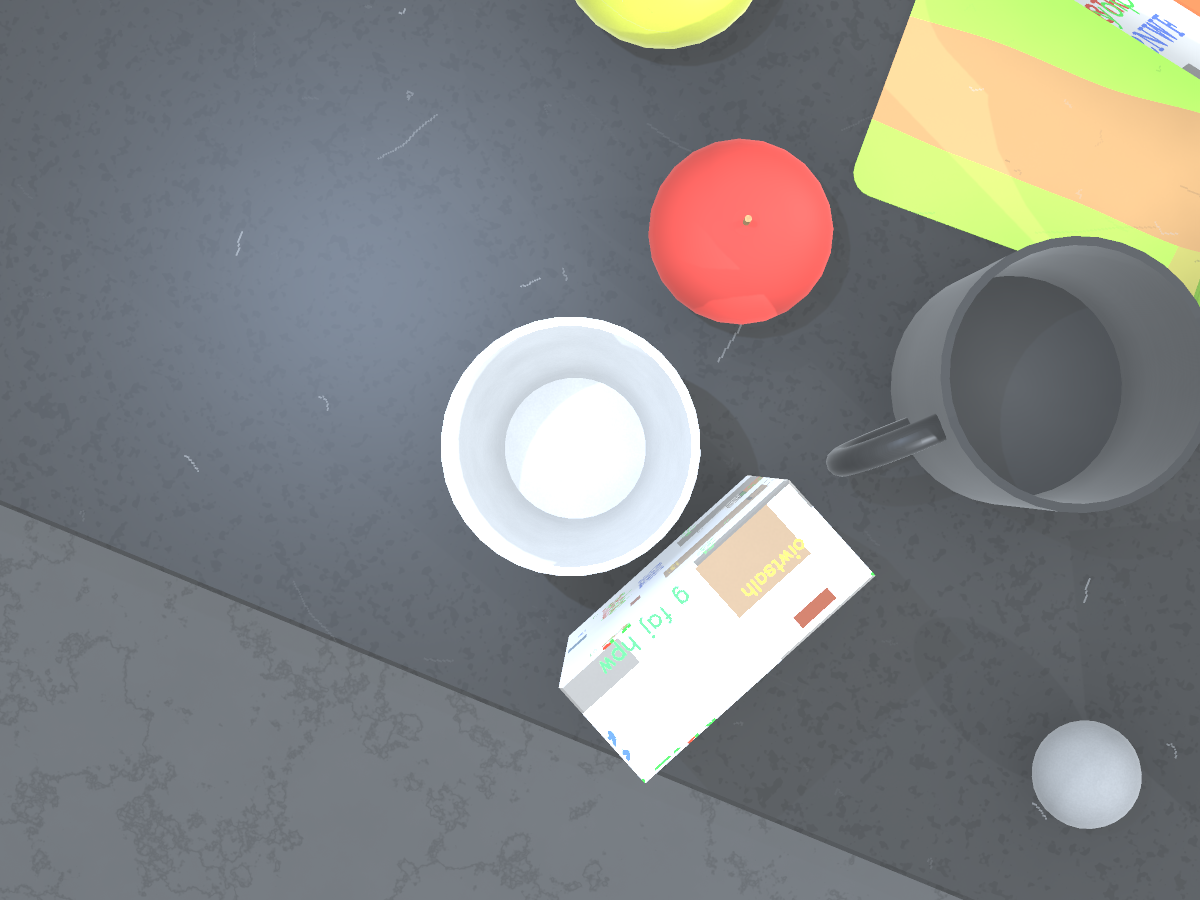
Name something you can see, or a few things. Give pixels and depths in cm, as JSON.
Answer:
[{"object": "box", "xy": [708, 620], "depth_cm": 59.3}, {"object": "mug", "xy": [1047, 381], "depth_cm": 76.4}]

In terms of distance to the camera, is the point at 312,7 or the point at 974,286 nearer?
the point at 974,286

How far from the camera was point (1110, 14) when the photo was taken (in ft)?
2.486

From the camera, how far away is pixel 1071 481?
2.490ft

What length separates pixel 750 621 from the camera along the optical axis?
1.945 feet

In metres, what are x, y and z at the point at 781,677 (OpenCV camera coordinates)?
(0.069, 0.087, 0.767)

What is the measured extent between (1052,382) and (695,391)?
136mm

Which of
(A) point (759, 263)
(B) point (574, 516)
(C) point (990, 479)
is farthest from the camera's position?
(B) point (574, 516)

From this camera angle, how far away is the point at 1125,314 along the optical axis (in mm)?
727

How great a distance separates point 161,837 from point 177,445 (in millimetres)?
1006

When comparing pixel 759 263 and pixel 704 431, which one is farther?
pixel 704 431

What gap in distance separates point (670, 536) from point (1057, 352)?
0.163 meters

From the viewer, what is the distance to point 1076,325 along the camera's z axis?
76.4 cm

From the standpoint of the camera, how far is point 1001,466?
764 mm

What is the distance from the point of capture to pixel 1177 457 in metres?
0.655

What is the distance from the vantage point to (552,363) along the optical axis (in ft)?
2.382

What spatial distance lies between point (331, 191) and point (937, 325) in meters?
0.241

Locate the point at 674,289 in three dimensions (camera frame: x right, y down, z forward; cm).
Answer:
(2.7, -5.8, 73.0)
